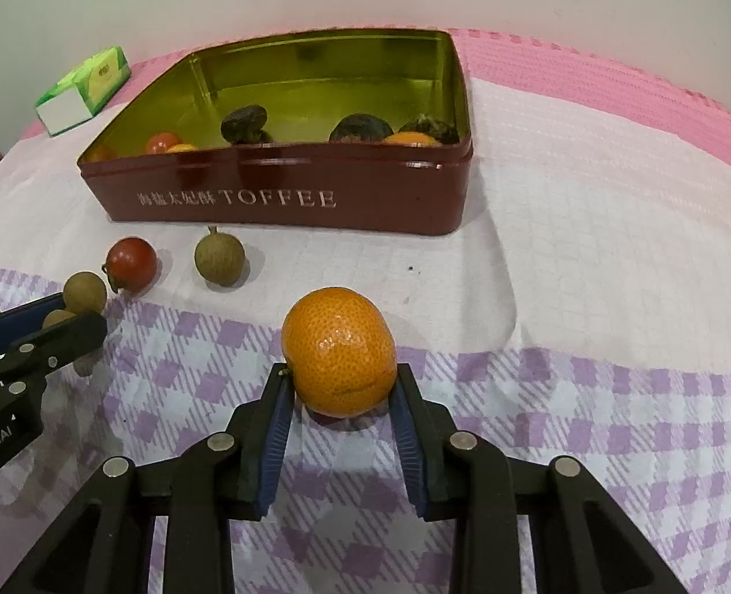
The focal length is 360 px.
Work out how far pixel column 139, row 164 is from the camera's viewpoint. 15.1 centimetres
Camera distance of pixel column 508, row 80? 26.1 centimetres
Work out which of pixel column 391, row 528 and pixel column 440, row 208 is closer to the camera. Pixel column 391, row 528
